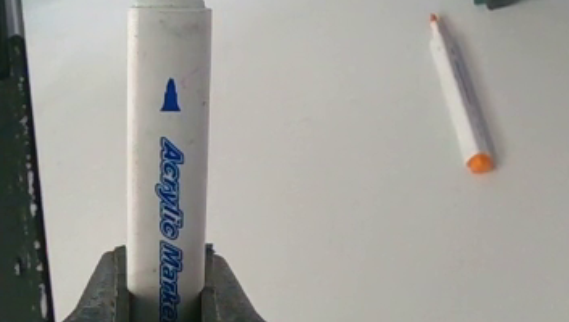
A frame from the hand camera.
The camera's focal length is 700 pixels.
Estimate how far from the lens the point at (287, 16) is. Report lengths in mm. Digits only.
496
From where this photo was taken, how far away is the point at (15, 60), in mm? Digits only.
559
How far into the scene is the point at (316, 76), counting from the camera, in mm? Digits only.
466
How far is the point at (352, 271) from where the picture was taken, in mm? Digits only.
399
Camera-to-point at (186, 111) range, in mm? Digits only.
107
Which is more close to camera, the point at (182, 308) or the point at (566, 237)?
point at (182, 308)
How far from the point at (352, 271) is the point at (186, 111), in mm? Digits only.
304
